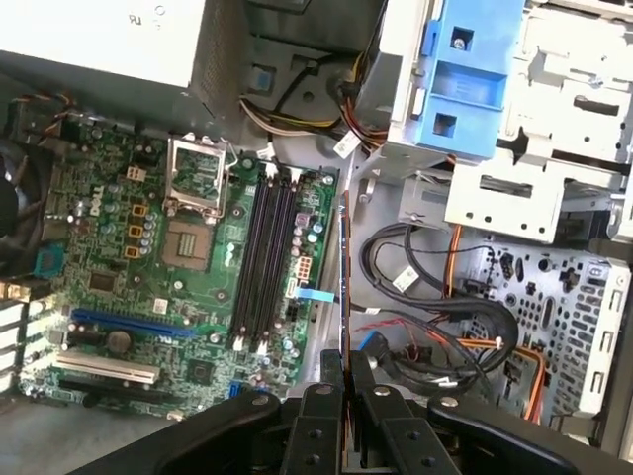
From the camera's point of view, which is nearer: the surface at (453,143) or the surface at (259,39)?
[1] the surface at (453,143)
[2] the surface at (259,39)
[1]
Can you tell how far the surface at (275,260) is from the camera?
[1] 33 millimeters
[2] 157 millimeters
[3] 72 millimeters
[4] 341 millimeters
[4]
What's farther from the viewpoint: the surface at (25,370) or the surface at (21,128)?
[1] the surface at (25,370)
[2] the surface at (21,128)
[1]
How far does the surface at (259,39) sit from the surface at (453,143)?
[1] 122 millimeters
[2] 234 millimeters
[3] 64 millimeters
[2]
